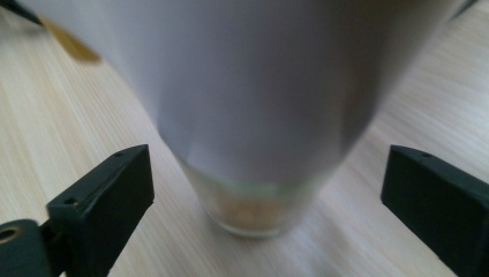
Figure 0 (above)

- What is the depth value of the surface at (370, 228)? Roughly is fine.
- 0.14 m.
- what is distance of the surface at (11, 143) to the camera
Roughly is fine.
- 0.18 m.
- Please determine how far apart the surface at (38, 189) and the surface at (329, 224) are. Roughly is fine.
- 0.18 m.
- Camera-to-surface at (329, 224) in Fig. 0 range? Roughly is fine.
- 0.15 m.
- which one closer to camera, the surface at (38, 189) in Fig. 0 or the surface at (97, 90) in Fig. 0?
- The surface at (38, 189) in Fig. 0.
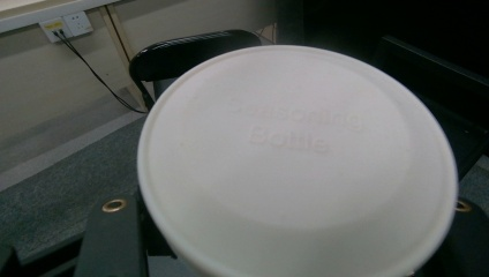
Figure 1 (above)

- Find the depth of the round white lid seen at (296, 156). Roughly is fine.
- 0.07 m.
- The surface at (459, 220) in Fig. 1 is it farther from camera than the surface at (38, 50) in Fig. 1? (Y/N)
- N.
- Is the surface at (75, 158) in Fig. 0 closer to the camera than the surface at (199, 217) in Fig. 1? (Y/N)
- N.
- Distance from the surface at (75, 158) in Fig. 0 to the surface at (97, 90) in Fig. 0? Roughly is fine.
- 0.06 m.
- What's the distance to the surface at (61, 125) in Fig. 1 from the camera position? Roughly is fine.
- 1.46 m.
